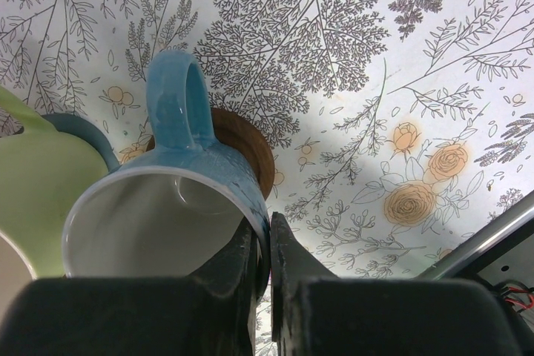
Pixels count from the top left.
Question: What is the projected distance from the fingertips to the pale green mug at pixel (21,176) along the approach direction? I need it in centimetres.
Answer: It's 1.6 centimetres.

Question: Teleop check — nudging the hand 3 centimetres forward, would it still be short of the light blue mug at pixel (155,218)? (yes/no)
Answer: no

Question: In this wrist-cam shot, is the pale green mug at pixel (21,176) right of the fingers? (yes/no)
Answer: no

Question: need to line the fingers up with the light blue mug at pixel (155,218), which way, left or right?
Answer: Going by the photo, left.

